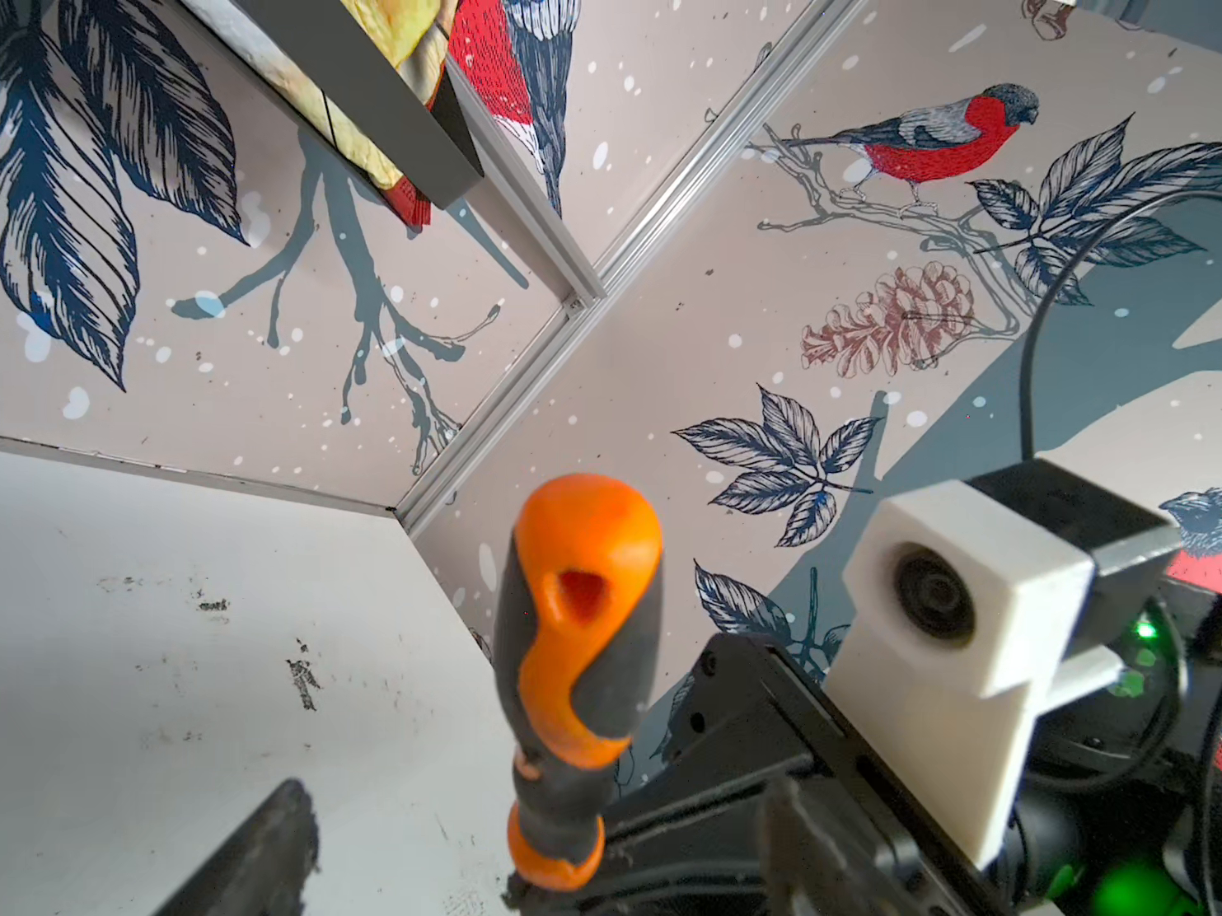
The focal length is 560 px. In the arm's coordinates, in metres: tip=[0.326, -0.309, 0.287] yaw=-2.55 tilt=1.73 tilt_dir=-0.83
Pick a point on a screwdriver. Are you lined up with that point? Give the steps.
Screwdriver: pixel (575, 636)
Where the gripper would land if lowered vertically: (526, 803)
Offset right in the picture ~ -0.018 m (measured in the arm's xy plane; from this camera angle, the point appears right of the landing spot)
Offset up in the picture ~ -0.013 m (measured in the arm's xy plane; from this camera angle, the point appears above the landing spot)
Picture right, in the arm's axes = (cos(yaw), sin(yaw)) = (cos(-2.55), sin(-2.55)) = (-0.830, -0.558)
Picture up, in the arm's axes = (-sin(yaw), cos(yaw)) = (0.558, -0.830)
Move = offset right * picture right + offset up * picture up = -0.018 * (-0.830, -0.558) + (-0.013) * (0.558, -0.830) = (0.008, 0.021) m
New position = tip + move = (0.326, -0.309) + (0.008, 0.021) = (0.334, -0.288) m
Distance to move = sqrt(0.008**2 + 0.021**2) = 0.022 m
Lined up (within 0.02 m)? 0.022 >= 0.02, so no
